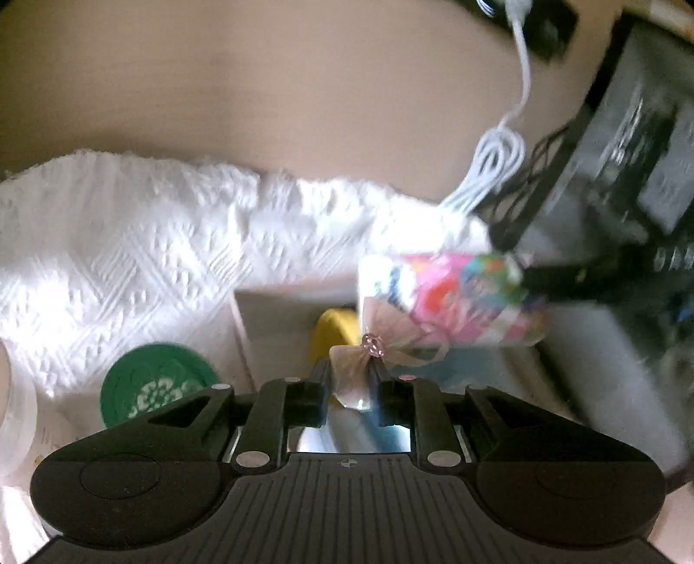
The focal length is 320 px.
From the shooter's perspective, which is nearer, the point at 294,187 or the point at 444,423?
the point at 444,423

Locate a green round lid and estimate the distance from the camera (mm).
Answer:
(152, 385), 128 mm

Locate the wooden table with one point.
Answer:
(303,108)

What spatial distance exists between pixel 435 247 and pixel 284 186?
0.570ft

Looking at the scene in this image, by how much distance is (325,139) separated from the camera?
273mm

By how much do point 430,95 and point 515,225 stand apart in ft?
0.577

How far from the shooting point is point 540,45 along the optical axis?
231 millimetres

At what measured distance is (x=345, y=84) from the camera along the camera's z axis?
0.782 ft

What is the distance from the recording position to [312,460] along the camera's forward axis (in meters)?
0.061

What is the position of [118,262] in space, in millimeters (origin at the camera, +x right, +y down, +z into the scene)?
(-182, -24, 200)

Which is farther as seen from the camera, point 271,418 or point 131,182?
point 131,182

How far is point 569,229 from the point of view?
0.981 feet

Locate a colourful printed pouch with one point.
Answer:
(456, 295)

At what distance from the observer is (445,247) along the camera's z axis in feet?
1.164

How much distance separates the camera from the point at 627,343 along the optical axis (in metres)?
0.231

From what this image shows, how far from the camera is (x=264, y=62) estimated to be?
7.90 inches

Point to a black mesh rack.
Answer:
[607,152]

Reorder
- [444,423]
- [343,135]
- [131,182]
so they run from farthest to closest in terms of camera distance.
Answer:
1. [343,135]
2. [131,182]
3. [444,423]

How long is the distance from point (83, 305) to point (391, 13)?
1.101ft

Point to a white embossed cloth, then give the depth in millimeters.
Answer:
(129,242), 203 millimeters

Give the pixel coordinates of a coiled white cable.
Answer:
(490,169)

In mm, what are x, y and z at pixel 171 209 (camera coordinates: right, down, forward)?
(-145, -65, 219)
